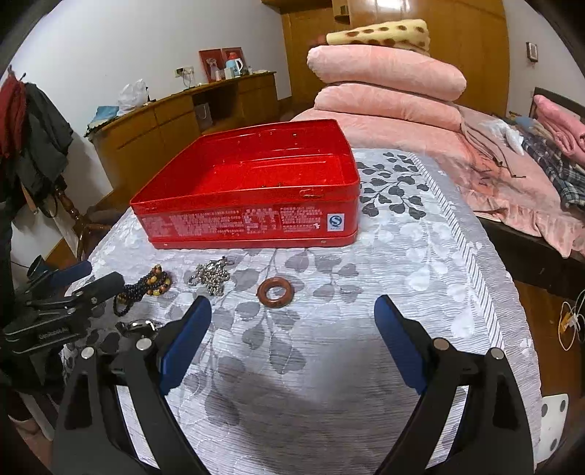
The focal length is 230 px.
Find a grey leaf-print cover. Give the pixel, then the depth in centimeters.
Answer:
[420,237], 20.9 centimeters

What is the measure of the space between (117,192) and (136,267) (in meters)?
1.782

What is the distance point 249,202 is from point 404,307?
155 mm

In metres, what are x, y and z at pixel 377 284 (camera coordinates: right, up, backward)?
(0.071, -0.038, -0.177)

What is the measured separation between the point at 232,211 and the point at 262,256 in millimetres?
53

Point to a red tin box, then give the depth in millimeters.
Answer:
[252, 190], 178 millimeters

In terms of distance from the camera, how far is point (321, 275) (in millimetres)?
192

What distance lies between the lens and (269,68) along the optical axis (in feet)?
8.933

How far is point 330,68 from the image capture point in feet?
2.275

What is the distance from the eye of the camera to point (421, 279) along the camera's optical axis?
17.3 centimetres

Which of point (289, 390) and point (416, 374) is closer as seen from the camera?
point (416, 374)

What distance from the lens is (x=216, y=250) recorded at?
0.230 m

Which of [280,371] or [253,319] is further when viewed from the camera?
[253,319]

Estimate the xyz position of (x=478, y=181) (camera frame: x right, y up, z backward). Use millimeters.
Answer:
(606, 192, -532)

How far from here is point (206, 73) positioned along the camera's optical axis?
1.849 metres

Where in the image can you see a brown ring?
(275, 291)

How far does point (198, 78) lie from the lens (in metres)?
1.792

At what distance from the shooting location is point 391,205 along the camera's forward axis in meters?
0.253
